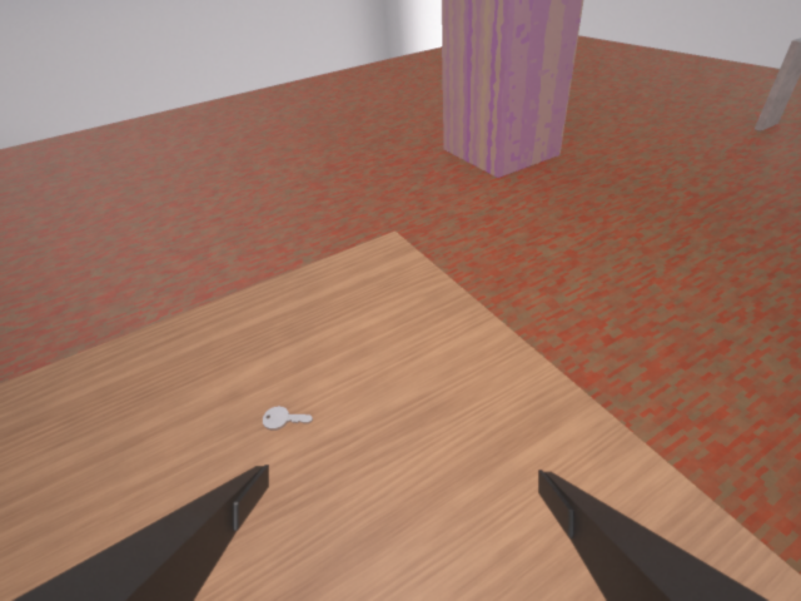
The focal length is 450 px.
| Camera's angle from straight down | 50° |
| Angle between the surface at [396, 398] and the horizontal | 0° |
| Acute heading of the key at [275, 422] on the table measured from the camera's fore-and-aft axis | 71° |
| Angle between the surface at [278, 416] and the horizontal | 1° |
